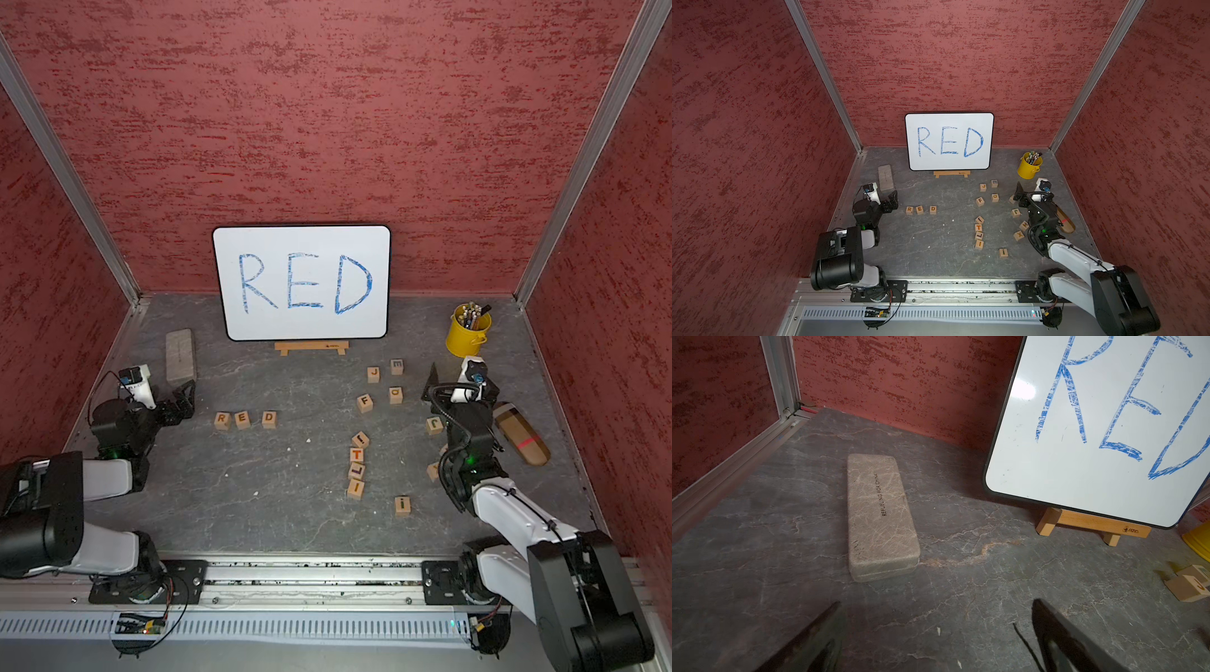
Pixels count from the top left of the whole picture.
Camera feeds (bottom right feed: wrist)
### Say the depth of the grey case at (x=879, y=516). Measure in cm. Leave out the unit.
19.8

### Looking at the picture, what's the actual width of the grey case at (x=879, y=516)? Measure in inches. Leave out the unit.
2.5

